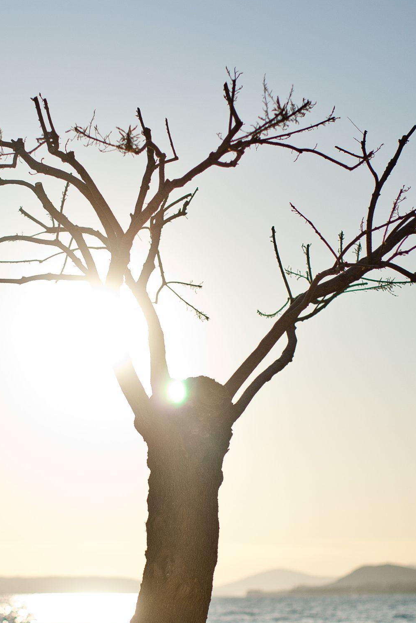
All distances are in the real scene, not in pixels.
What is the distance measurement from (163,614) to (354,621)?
24.3 meters

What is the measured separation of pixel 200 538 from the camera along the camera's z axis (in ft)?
21.2

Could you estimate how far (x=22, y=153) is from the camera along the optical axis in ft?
24.4

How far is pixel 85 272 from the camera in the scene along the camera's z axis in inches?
294

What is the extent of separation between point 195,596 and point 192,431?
4.38 ft

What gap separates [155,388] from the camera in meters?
6.97

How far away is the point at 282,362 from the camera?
23.7 feet

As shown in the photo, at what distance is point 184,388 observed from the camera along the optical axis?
22.7 feet

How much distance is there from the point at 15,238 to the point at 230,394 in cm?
253

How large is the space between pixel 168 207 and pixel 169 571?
3.36 metres

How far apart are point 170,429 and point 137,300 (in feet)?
4.23

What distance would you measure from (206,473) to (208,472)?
23 mm

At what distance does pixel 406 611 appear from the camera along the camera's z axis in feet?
122

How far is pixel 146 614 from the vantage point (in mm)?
6360

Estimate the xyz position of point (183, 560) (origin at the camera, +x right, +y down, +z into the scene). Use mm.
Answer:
(-201, 2023, 6387)

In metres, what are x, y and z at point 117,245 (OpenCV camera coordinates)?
(-0.84, -0.60, 7.34)

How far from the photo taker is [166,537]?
6437mm

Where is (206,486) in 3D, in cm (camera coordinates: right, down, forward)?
(-2, 145, 655)
